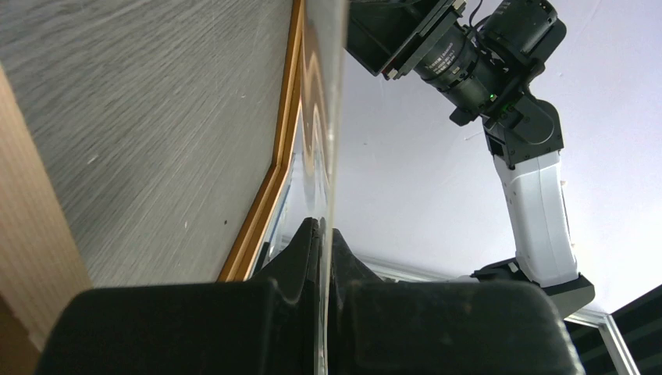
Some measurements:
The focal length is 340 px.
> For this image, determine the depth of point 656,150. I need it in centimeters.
around 57.5cm
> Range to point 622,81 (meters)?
around 0.506m
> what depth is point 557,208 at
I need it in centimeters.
around 38.5cm
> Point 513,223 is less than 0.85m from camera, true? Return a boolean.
true
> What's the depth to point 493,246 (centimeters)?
around 79.5cm
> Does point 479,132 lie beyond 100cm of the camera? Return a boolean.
false
